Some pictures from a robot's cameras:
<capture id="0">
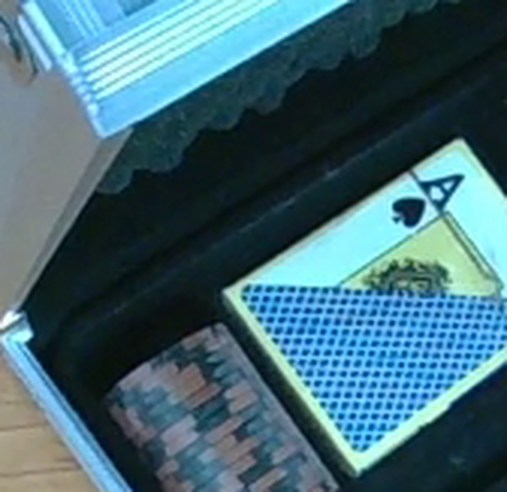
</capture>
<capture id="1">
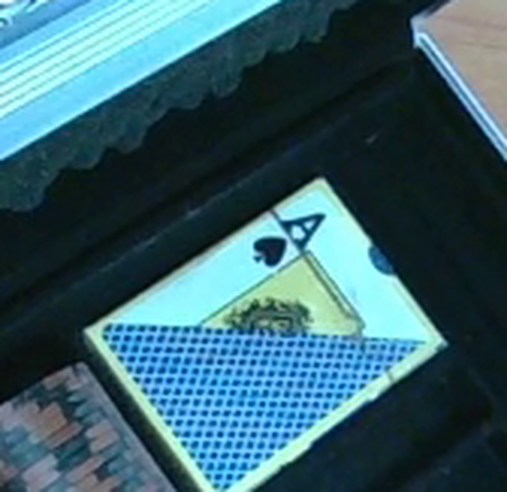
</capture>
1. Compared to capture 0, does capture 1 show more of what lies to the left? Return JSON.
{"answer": "no"}
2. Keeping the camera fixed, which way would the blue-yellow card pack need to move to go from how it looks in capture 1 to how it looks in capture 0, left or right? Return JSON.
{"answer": "right"}
